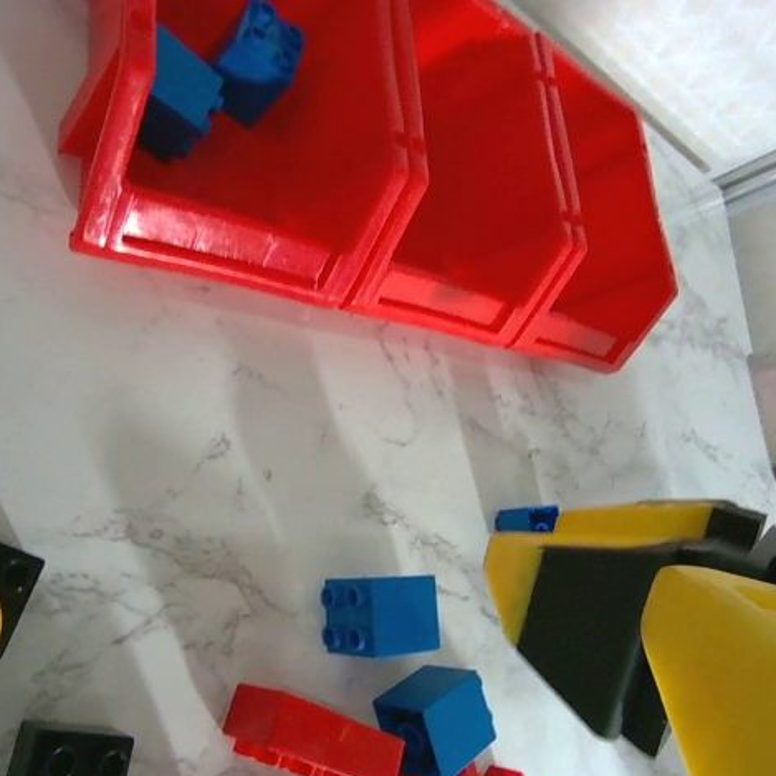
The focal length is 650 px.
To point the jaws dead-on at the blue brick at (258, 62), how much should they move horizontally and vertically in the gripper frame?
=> It's 1.2 in to the left and 2.4 in up.
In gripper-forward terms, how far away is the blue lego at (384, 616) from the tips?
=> Around 4.6 in to go.
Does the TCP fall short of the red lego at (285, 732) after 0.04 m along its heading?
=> Yes
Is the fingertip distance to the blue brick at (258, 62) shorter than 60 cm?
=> Yes
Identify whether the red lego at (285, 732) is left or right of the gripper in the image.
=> Left, as far as I can tell.
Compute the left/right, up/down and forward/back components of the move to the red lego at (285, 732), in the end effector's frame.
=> In the end effector's own frame, reaching the red lego at (285, 732) takes a move of 0.5 in to the left, 5.6 in down and 2.7 in forward.
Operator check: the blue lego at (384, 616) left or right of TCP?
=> Should be right.
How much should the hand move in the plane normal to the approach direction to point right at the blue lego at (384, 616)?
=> Aligning the claw with the blue lego at (384, 616) in the gripper frame takes 1.0 in to the right and 5.4 in down.
